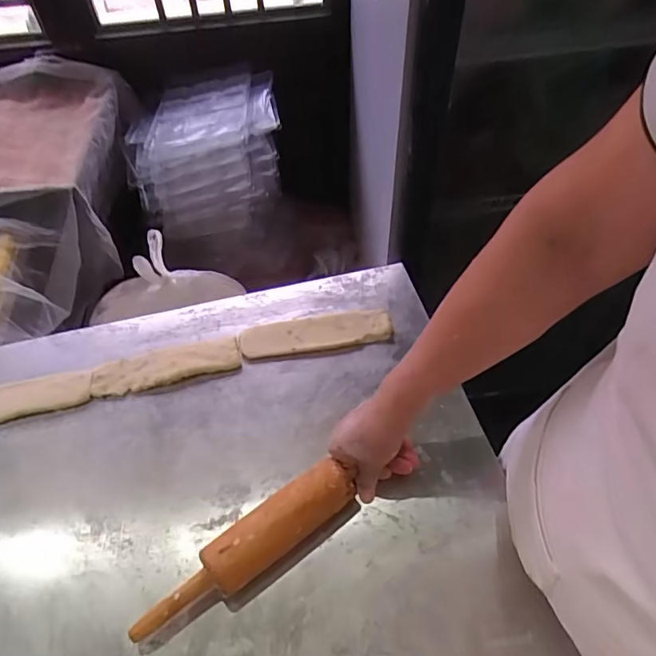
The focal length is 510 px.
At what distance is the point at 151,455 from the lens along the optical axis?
24.03 inches

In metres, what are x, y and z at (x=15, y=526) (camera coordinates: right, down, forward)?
(-0.356, 0.226, 0.562)

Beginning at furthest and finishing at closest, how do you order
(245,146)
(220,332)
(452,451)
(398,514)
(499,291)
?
(245,146), (220,332), (452,451), (398,514), (499,291)

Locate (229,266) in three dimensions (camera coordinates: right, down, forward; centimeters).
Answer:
(-24.8, -15.5, 126.1)

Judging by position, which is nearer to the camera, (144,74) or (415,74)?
(415,74)

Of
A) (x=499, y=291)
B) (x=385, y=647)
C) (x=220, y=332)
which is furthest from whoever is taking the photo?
(x=220, y=332)

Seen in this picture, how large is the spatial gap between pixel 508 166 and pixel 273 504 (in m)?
0.672

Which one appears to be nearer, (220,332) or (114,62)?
(220,332)

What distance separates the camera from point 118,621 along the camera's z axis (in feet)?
1.663

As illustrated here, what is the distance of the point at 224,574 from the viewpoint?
19.18 inches

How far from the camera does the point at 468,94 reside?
0.696 m

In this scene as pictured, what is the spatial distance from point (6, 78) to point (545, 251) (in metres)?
1.218

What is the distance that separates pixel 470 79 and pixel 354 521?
58.0 cm

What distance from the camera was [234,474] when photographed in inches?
23.61

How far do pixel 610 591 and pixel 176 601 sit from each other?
37.7 cm

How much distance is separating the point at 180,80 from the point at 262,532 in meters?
1.002

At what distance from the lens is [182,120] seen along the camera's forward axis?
3.485ft

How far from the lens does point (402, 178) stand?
77.4cm

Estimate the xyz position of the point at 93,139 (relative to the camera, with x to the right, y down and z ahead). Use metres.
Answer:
(-0.468, -0.374, 0.997)

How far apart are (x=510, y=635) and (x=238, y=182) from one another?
91.4 centimetres

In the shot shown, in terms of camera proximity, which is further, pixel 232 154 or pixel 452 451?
pixel 232 154

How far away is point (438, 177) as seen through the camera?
31.57 inches

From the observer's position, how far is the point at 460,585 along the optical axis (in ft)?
1.726
